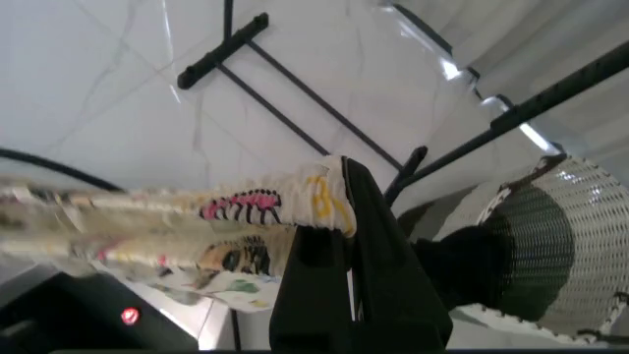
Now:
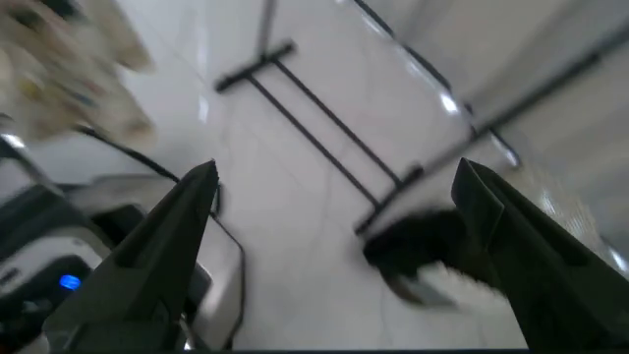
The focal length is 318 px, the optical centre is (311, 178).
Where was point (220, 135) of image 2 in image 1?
[191, 141]
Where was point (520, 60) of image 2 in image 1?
[534, 12]
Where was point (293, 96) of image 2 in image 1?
[272, 82]
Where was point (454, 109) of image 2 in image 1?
[456, 74]
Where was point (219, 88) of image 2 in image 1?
[186, 84]
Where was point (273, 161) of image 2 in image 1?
[258, 165]
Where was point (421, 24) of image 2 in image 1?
out of view
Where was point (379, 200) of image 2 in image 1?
[383, 193]
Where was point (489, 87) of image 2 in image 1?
[497, 46]
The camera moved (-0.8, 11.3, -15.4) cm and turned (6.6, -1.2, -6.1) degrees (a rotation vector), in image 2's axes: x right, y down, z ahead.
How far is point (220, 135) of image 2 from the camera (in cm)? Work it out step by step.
In image 1: (191, 141)
Lens distortion: small
Without the rotation = (191, 141) rotated by (-6.6, 1.2, 6.1) degrees = (202, 166)
Shift in y = 166 − 135 = 31 px
Pixels from centre = 166 − 178 = -12 px
Depth = (focal length × move down − pixels from centre × move ahead) ÷ shift = (318 × 11.3 − (-12) × (-15.4)) ÷ 31 = (3593.4 − 184.8) ÷ 31 = 3408.6 ÷ 31 = 110.0 cm
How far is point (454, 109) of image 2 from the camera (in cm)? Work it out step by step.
In image 1: (456, 74)
Lens distortion: small
Without the rotation = (456, 74) rotated by (-6.6, 1.2, 6.1) degrees = (468, 128)
Shift in y = 128 − 109 = 19 px
Pixels from centre = 128 − 178 = -50 px
Depth = (focal length × move down − pixels from centre × move ahead) ÷ shift = (318 × 11.3 − (-50) × (-15.4)) ÷ 19 = (3593.4 − 770) ÷ 19 = 2823.4 ÷ 19 = 148.6 cm
